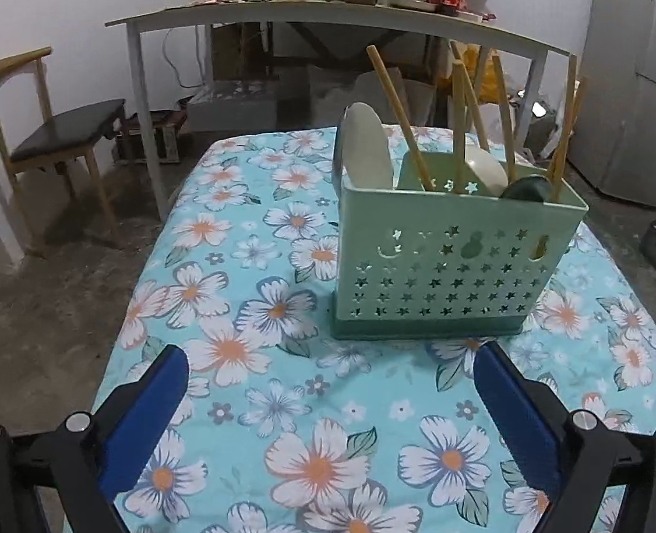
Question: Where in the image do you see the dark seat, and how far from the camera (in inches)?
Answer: (56,136), 32 inches

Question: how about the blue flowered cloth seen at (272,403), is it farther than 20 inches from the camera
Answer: nope

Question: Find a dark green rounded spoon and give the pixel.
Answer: (525,188)

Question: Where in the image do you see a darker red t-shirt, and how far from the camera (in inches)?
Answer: darker red t-shirt not visible

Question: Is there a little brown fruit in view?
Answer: nope

